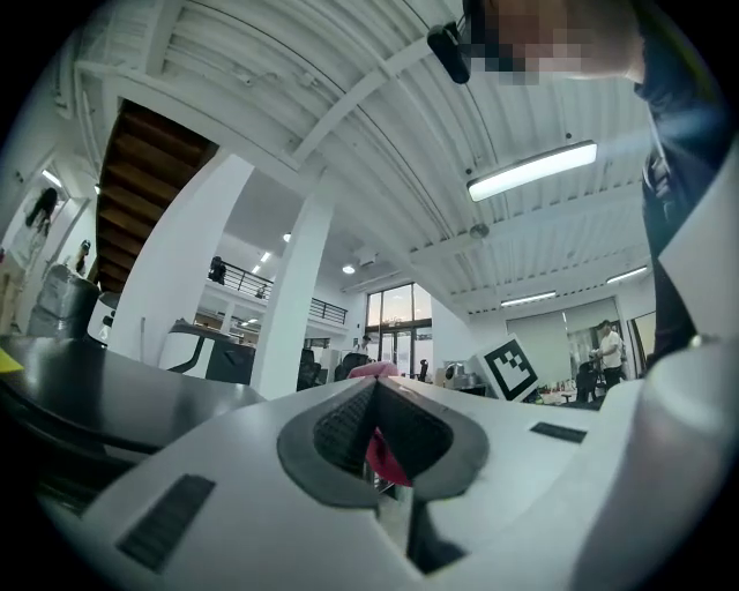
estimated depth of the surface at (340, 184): 1.58 m
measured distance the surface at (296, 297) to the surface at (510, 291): 4.25 m
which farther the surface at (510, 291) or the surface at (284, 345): the surface at (510, 291)
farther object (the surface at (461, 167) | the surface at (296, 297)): the surface at (461, 167)
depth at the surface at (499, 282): 3.22 m
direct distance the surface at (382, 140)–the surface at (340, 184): 0.60 m
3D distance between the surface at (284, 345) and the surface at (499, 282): 3.95 m
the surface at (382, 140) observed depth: 1.20 m
